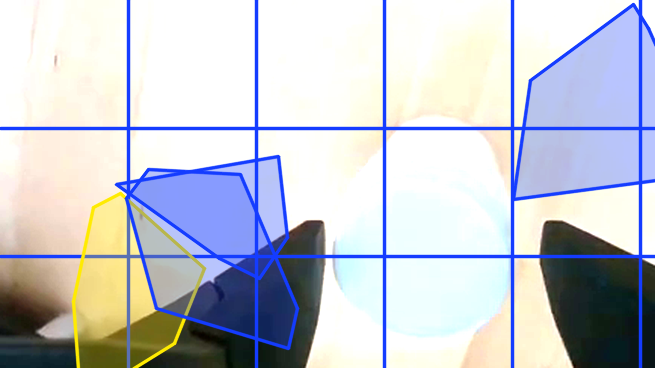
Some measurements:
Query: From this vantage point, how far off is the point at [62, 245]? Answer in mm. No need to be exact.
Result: 211 mm
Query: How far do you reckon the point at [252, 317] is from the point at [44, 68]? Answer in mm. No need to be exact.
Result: 167 mm
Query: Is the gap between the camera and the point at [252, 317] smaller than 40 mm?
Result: no
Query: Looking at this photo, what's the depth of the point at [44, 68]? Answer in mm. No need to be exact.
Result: 191 mm
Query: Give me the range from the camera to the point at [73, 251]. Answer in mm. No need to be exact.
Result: 211 mm
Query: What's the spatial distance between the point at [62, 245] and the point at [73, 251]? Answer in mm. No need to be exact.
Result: 5 mm
